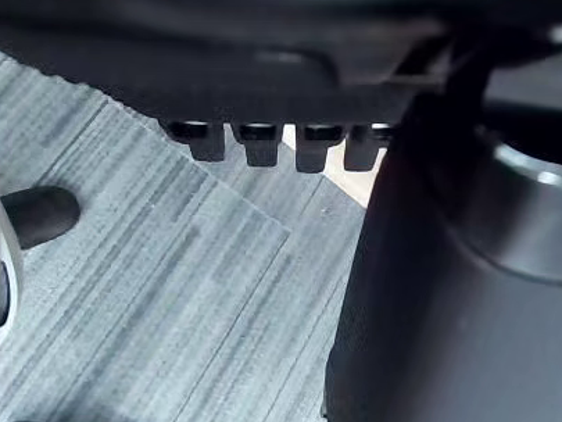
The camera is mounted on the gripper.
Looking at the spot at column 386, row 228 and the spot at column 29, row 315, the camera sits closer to the spot at column 386, row 228.
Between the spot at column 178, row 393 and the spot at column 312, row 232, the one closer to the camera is the spot at column 178, row 393.
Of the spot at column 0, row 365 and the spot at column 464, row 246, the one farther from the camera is the spot at column 0, row 365.
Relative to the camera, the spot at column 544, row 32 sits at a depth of 4.5cm.
